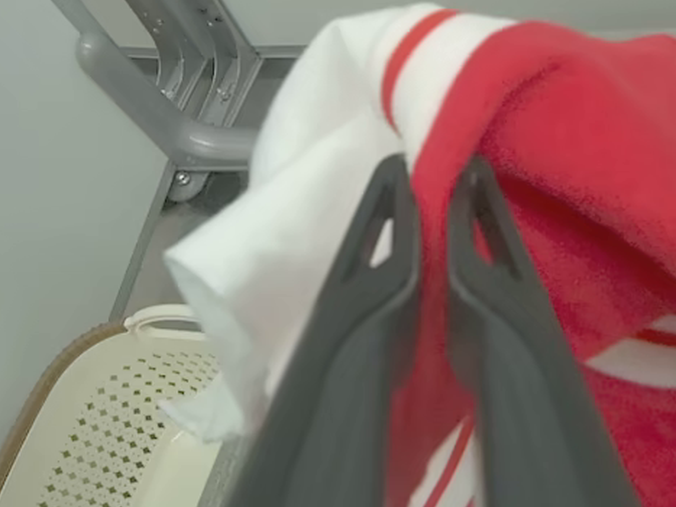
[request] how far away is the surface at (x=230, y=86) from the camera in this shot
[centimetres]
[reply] 70.4 cm
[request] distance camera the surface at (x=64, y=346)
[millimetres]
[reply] 581 mm
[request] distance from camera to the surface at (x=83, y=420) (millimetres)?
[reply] 570 mm
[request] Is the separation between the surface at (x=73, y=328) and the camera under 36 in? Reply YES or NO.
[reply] YES
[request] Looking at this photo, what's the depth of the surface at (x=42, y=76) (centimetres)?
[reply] 52.0 cm
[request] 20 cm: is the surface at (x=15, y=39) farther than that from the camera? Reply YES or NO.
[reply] YES
